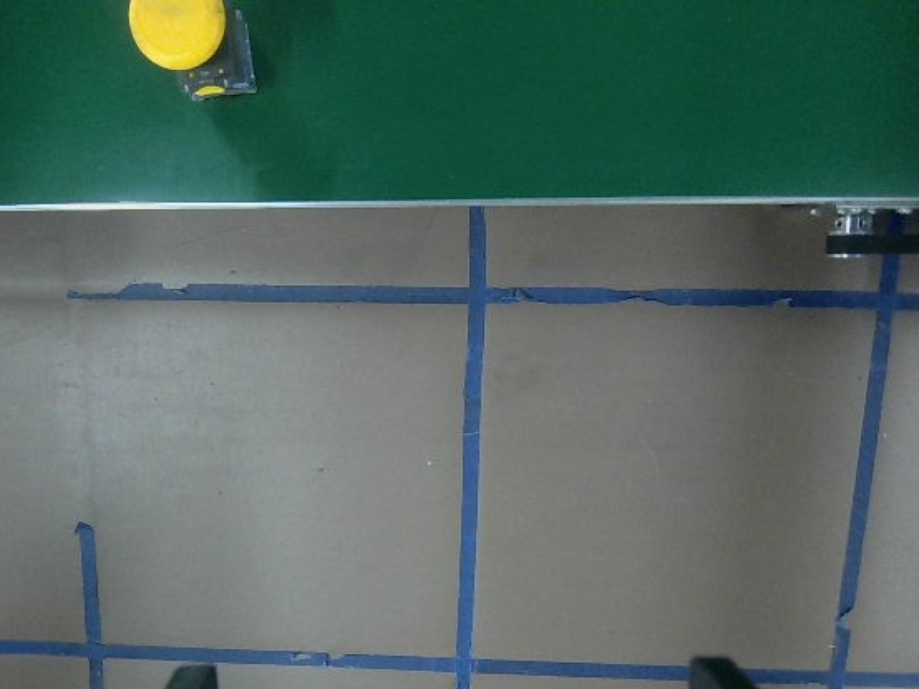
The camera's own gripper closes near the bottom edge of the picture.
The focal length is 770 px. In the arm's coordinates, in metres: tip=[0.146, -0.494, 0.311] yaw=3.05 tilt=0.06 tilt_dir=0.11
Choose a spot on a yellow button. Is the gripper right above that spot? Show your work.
Yellow button: at (176, 32)
Going straight down, the gripper lands at: (440, 429)
Error right in the image ≈ -0.111 m
Error up in the image ≈ 0.196 m
Image right, in the arm's axes = (cos(yaw), sin(yaw)) = (cos(3.05), sin(3.05)) = (-0.996, 0.091)
Image up, in the arm's axes = (-sin(yaw), cos(yaw)) = (-0.091, -0.996)
Move = error right × image right + error up × image up = -0.111 × (-0.996, 0.091) + 0.196 × (-0.091, -0.996) = (0.093, -0.205) m
Target = tip + move = (0.146, -0.494) + (0.093, -0.205) = (0.239, -0.699) m
Length of the move = √(0.093² + (-0.205)²) = 0.225 m
Lined up (within 0.02 m)? 0.225 ≥ 0.02, so no
